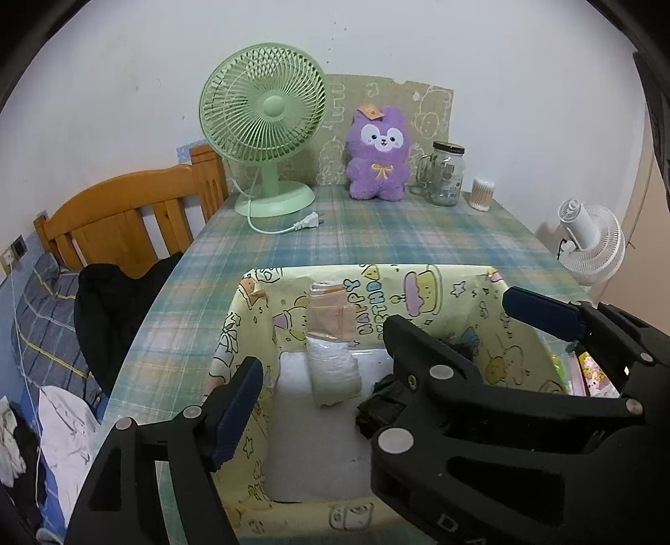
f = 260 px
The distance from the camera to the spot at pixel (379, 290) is 186 millimeters.
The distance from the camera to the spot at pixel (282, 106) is 306 millimeters.
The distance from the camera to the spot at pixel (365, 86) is 439 millimeters.
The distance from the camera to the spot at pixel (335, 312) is 163 millimeters.
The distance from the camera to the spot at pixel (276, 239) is 402 millimeters.
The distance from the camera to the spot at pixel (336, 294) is 166 millimeters.
